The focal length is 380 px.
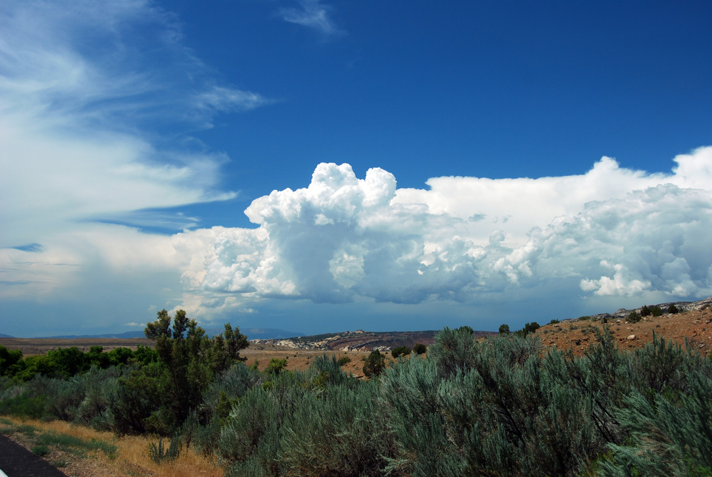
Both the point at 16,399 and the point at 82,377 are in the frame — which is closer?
the point at 16,399

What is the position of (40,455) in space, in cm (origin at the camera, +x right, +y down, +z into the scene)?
(-925, 637, 1108)

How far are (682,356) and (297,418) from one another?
7.54 meters

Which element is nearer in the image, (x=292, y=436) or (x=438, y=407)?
(x=438, y=407)

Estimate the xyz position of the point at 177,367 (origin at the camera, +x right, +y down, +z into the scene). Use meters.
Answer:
(-8.28, 5.97, 17.52)

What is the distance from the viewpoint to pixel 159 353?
17438 millimetres

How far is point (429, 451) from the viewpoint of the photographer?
5.88 m

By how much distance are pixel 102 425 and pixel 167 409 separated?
11.7ft

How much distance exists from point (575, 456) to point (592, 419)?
2.65 feet

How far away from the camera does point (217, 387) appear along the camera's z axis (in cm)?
1552

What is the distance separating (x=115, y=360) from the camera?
126 feet

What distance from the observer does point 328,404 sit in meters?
8.34

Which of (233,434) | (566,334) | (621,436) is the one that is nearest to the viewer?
(621,436)

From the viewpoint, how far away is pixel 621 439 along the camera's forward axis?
557 cm

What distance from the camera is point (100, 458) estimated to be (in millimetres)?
11266

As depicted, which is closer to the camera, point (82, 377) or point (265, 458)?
point (265, 458)

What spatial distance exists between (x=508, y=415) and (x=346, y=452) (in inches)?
127

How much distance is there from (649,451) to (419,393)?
3.61m

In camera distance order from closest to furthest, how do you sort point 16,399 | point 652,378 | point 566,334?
point 652,378
point 16,399
point 566,334

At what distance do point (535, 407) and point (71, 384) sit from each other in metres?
26.7

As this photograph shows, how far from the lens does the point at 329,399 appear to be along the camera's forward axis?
30.5 ft

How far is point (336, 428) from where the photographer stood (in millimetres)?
7645

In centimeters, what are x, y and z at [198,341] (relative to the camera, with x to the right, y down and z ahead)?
(-818, 534, 1956)
